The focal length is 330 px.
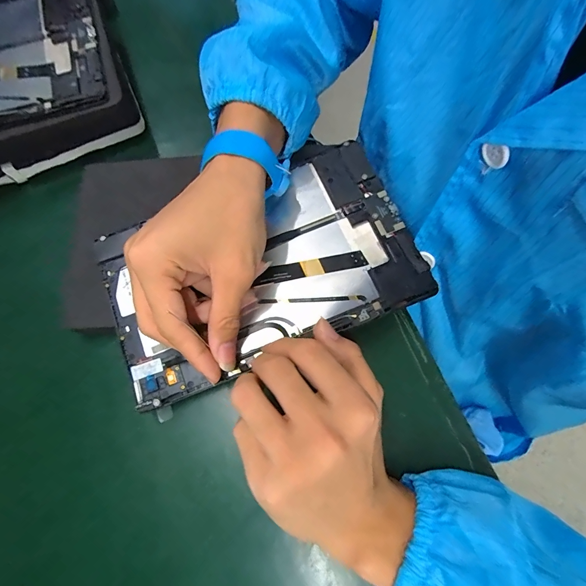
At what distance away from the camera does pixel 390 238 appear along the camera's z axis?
10.64 inches

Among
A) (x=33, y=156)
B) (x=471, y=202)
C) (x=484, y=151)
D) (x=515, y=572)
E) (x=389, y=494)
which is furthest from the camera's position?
(x=33, y=156)

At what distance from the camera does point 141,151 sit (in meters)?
0.336

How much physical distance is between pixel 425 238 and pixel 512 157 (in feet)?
0.324

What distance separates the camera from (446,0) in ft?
0.800

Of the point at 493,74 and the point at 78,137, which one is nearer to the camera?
the point at 493,74

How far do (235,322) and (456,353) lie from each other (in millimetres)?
244

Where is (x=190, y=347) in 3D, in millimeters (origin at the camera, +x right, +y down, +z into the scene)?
(-66, 35, 209)

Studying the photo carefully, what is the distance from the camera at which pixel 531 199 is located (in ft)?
0.682

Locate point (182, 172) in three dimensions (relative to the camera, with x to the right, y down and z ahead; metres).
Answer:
(-0.103, -0.109, 0.309)

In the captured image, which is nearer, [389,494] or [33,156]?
[389,494]

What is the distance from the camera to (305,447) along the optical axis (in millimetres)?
161

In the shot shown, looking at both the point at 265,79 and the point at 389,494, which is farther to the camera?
the point at 265,79

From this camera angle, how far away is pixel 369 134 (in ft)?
1.092

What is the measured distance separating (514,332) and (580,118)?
0.505 feet

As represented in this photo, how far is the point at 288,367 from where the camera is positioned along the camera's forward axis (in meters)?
0.190

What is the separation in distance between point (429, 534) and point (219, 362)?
0.524 ft

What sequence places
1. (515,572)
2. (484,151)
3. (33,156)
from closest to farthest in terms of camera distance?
1. (515,572)
2. (484,151)
3. (33,156)

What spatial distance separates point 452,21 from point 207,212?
21.7 centimetres

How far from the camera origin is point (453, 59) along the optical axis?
0.255 m

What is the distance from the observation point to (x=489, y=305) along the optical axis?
0.841 feet

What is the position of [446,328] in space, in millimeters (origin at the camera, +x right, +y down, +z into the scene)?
(152, 36, 339)

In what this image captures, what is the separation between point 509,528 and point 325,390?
0.128m
